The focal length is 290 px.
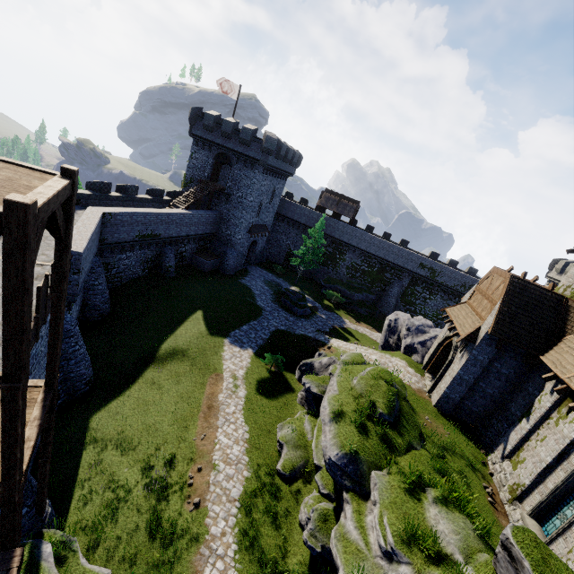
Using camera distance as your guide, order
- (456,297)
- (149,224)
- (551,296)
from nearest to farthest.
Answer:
1. (551,296)
2. (149,224)
3. (456,297)

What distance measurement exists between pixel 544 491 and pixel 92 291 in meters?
29.3

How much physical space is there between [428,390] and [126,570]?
18.2 m

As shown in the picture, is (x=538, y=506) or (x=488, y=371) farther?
(x=488, y=371)

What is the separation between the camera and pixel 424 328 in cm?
2580

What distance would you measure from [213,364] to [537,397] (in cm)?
1931

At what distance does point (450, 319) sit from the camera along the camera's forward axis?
2025 cm

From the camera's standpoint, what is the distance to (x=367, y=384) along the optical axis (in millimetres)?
15727

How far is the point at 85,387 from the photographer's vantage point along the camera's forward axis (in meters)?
17.4

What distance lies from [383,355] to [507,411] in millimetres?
8691

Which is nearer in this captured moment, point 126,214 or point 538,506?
point 538,506

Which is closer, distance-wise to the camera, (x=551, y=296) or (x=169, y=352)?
(x=551, y=296)

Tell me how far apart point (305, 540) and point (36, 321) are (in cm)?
1293

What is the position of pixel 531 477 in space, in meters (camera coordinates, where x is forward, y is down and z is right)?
(12.66, 8.41, 10.78)

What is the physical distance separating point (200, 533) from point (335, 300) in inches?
1272

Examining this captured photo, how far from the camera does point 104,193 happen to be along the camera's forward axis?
25.4 metres

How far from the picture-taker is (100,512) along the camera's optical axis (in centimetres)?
1179

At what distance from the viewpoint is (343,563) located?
9656 millimetres

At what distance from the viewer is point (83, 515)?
39.0 ft

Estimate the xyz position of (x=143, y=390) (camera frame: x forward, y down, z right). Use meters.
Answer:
(18.75, 6.77, -9.35)

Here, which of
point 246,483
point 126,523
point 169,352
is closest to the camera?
point 126,523

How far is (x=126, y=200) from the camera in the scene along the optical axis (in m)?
27.5

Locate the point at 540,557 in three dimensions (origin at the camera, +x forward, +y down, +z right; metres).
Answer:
(7.59, 7.15, 6.70)
